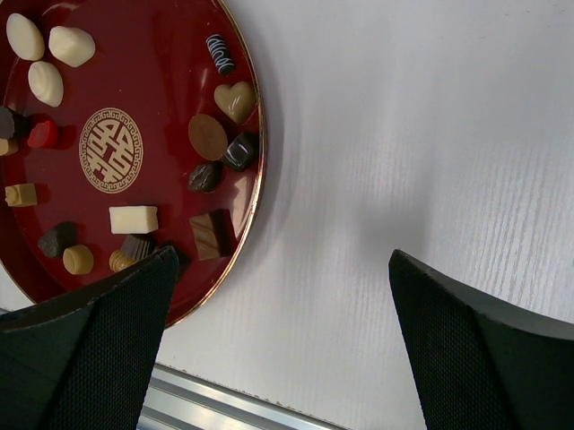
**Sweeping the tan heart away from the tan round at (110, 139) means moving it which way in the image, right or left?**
right

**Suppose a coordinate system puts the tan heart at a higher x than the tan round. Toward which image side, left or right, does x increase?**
right

